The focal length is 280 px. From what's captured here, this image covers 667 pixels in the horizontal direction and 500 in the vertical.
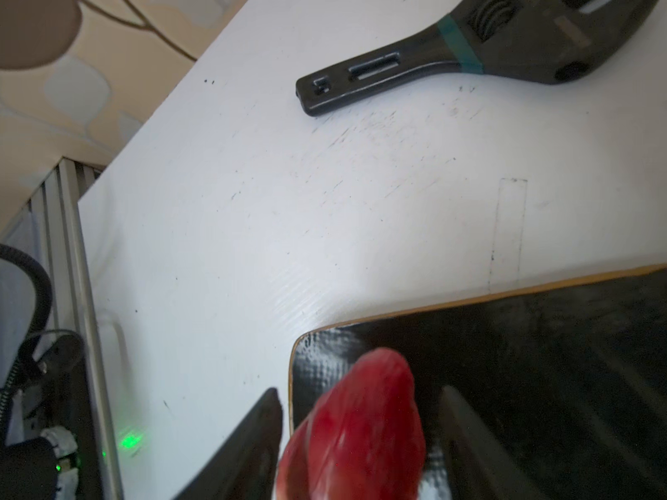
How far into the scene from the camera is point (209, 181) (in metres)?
0.242

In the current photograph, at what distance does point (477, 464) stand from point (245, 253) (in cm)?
17.9

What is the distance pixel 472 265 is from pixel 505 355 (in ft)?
0.138

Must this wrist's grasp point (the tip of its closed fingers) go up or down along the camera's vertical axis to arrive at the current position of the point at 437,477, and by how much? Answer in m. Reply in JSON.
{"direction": "down", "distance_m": 0.041}

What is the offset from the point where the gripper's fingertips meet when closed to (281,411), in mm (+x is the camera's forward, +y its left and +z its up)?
(3, 26, -3)

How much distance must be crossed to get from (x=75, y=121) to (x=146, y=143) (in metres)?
0.126

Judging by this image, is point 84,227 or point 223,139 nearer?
point 223,139

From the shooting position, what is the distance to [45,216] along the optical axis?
1.184 feet

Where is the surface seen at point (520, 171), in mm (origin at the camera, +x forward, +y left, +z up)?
(132, -94, 37)

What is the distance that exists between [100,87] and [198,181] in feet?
0.668

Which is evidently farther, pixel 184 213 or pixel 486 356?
pixel 184 213

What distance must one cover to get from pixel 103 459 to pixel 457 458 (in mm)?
273

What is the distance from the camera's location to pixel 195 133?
0.264 metres

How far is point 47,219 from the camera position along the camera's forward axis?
14.06 inches

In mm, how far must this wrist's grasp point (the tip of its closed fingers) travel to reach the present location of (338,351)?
44

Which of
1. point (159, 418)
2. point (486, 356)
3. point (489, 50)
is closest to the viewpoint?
point (486, 356)

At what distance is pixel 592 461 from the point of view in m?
0.093

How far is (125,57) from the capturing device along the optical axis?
32.5 centimetres

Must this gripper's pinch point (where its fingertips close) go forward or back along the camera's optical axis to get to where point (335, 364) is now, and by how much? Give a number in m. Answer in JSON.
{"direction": "forward", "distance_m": 0.044}

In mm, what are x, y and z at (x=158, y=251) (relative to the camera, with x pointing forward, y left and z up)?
(256, 148, -1)

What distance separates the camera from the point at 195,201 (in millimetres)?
246

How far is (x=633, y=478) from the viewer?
0.286ft

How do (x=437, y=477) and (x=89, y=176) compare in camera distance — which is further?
(x=89, y=176)

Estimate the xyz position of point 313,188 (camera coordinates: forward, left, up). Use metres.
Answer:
(0.191, 0.012, 0.039)

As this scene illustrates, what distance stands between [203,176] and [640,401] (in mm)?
288

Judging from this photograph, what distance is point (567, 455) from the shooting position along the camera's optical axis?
0.096 meters

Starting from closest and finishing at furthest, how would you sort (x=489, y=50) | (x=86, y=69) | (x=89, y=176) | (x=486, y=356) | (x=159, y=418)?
(x=486, y=356) → (x=489, y=50) → (x=159, y=418) → (x=86, y=69) → (x=89, y=176)
